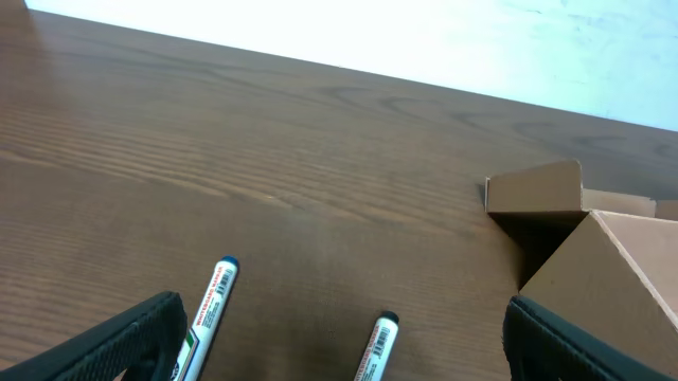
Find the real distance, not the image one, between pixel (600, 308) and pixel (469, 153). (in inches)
roughly 10.5 in

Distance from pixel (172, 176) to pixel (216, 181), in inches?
roughly 1.6 in

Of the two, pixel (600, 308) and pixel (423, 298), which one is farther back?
pixel (423, 298)

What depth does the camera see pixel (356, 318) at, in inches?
roughly 9.9 in

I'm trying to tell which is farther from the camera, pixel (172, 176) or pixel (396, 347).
pixel (172, 176)

